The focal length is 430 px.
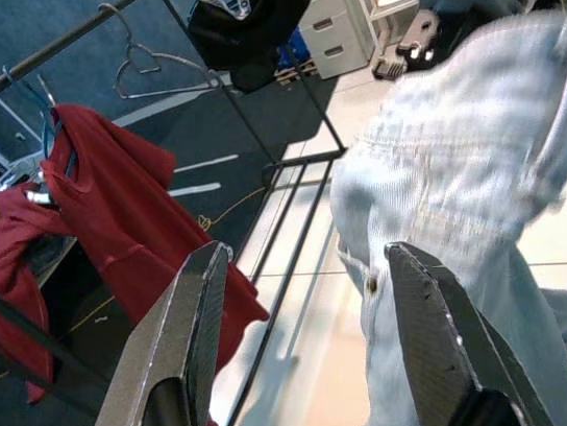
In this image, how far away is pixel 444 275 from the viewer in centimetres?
8.9

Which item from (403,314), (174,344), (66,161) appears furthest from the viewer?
(66,161)

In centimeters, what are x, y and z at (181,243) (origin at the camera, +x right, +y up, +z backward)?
(-18.6, -5.6, -77.5)

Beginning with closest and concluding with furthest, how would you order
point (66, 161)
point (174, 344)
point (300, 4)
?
1. point (174, 344)
2. point (66, 161)
3. point (300, 4)

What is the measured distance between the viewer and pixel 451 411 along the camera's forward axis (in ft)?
0.24

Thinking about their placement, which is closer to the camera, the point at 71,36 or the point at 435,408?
the point at 435,408

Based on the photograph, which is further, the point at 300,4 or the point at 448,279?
the point at 300,4

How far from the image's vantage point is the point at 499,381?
0.224 feet

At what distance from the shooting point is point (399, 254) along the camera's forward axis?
0.10 metres

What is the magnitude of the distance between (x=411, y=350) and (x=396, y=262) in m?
0.02

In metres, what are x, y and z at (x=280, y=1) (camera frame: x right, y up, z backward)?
(-0.006, 0.482, -0.945)

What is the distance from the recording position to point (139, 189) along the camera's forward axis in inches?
28.27

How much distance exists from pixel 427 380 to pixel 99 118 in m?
0.73

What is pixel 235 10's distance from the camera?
98.7 cm

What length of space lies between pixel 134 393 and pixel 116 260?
25.86 inches

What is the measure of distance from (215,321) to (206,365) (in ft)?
0.04

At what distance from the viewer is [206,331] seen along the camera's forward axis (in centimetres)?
8.4

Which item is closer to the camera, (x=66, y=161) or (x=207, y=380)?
(x=207, y=380)

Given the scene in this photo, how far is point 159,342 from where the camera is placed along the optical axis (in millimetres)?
72

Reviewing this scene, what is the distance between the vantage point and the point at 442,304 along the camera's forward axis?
82 millimetres

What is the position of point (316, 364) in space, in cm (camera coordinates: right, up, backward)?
(8.1, -37.5, -106.0)

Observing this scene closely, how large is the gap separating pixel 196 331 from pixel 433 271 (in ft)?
0.16
